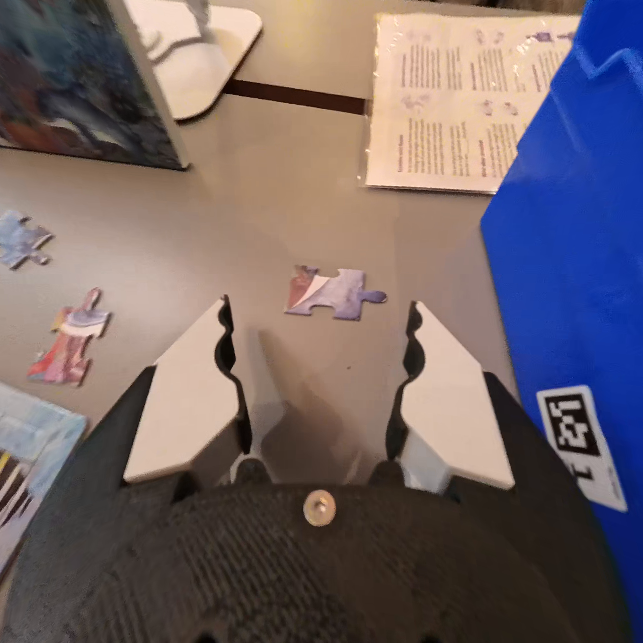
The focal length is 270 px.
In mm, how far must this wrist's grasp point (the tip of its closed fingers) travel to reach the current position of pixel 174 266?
107

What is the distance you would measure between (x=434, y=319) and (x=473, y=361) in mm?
26

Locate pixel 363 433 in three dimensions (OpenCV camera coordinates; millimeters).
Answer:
(22, 59, 142)

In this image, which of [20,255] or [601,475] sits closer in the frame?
[601,475]

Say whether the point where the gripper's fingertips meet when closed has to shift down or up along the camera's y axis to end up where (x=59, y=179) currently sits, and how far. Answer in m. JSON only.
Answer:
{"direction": "up", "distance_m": 0.099}

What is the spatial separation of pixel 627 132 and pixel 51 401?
0.277 m

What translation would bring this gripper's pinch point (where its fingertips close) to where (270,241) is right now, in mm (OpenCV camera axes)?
(-35, -41, 34)

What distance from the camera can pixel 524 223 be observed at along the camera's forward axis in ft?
0.435

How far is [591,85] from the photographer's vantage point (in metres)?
0.092

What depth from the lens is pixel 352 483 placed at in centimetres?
13.5

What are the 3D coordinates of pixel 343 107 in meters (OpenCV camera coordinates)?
(0.019, -0.182, 0.229)

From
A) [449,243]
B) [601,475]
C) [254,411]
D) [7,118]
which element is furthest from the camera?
[7,118]

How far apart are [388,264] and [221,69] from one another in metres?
0.248

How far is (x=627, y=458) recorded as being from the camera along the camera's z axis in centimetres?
8.6

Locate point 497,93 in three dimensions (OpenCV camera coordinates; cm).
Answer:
(14.5, -18.8, 22.3)

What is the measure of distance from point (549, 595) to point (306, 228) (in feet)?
0.616

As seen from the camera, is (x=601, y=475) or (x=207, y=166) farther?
(x=207, y=166)

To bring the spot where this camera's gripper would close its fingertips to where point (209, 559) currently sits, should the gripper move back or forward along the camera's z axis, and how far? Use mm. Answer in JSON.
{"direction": "back", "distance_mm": 109}

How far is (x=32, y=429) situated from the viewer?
150mm

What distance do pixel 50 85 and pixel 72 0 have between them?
0.217ft

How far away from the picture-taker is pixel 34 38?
0.513ft

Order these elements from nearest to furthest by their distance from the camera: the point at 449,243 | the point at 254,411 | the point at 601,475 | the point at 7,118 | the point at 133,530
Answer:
1. the point at 133,530
2. the point at 601,475
3. the point at 254,411
4. the point at 449,243
5. the point at 7,118

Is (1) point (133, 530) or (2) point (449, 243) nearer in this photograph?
(1) point (133, 530)

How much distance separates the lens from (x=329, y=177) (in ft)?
0.668

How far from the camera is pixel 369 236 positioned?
0.184m

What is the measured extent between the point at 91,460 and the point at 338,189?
200 mm

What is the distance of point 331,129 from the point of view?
8.71 inches
